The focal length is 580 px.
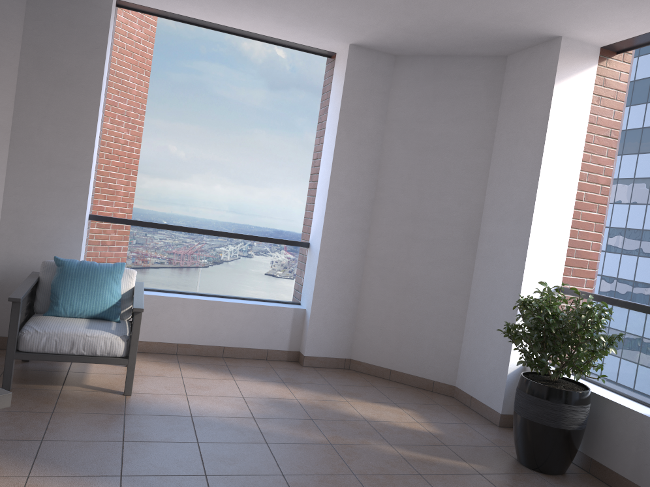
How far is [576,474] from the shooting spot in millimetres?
3597

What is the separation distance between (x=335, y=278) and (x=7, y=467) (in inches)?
121

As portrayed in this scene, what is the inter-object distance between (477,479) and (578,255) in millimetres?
1971

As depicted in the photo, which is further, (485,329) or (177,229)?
(177,229)

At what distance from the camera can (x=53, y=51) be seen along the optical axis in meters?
4.38

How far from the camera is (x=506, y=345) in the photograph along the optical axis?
4331mm

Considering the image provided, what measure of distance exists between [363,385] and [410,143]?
216 centimetres

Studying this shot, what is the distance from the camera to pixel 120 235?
4972 mm

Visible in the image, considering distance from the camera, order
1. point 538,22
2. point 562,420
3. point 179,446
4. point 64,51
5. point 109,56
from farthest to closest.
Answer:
1. point 109,56
2. point 64,51
3. point 538,22
4. point 562,420
5. point 179,446

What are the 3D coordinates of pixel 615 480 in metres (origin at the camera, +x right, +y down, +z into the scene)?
(1.74, 1.42, 3.44)

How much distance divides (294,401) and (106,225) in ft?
7.26

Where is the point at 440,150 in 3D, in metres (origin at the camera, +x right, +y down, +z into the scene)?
(1.01, -0.81, 5.02)

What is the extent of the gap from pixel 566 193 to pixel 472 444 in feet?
6.40

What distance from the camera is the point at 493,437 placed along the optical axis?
4065 mm

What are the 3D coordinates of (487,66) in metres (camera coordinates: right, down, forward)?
(1.37, -1.49, 4.86)

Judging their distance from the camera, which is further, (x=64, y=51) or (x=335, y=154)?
(x=335, y=154)

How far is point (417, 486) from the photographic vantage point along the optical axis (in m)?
3.10

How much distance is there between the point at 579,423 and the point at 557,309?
690 mm

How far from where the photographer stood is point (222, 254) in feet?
17.2

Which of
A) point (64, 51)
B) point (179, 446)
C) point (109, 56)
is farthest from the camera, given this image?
point (109, 56)

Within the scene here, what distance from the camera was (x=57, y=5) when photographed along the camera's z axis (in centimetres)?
437

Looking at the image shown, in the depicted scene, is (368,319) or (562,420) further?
(368,319)

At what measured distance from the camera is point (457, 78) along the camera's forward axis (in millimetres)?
4974
